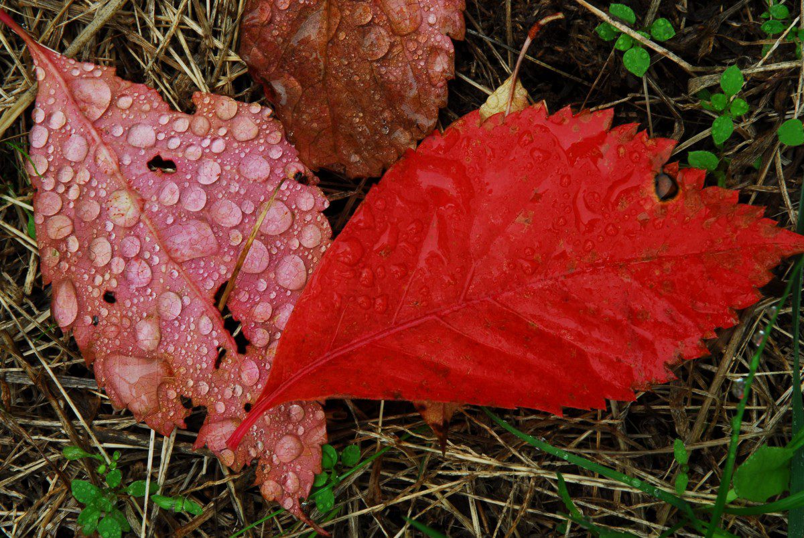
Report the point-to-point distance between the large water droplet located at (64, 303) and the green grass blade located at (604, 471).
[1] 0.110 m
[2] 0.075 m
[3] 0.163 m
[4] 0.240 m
2
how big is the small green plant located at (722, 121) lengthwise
0.015 m
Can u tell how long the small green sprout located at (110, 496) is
0.019 m
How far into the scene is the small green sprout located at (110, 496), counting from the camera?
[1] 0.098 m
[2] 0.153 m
1
